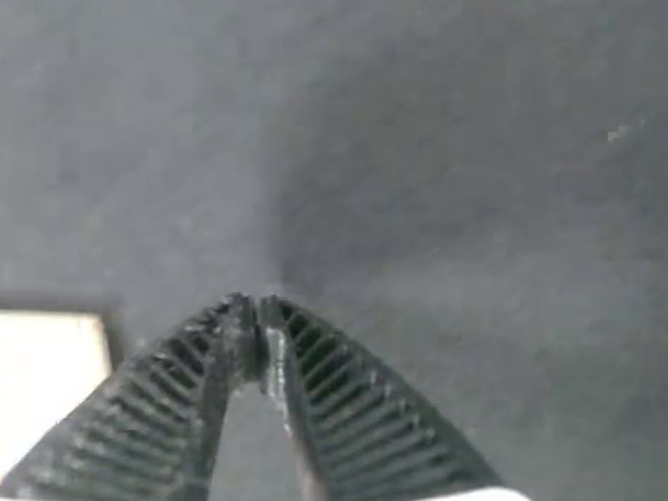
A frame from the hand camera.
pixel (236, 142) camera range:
11.9 cm
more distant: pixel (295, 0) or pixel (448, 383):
pixel (448, 383)
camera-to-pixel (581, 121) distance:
11.6 cm
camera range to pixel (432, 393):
14.4 cm
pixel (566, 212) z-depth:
12.3 cm
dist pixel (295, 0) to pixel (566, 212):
6.4 cm
